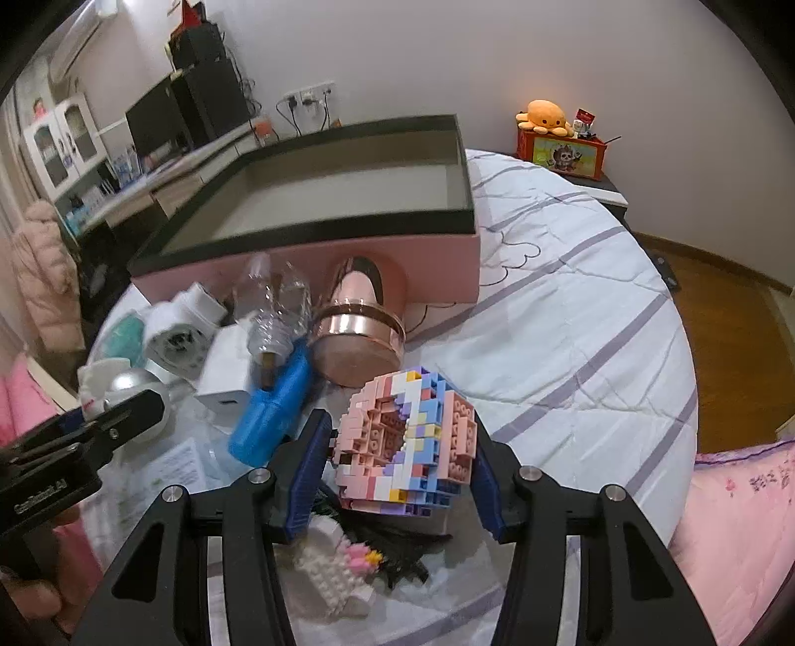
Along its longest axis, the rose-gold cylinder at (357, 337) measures 6.6 cm.
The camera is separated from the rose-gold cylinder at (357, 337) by 12.5 cm.
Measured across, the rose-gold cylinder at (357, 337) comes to 3.9 cm.
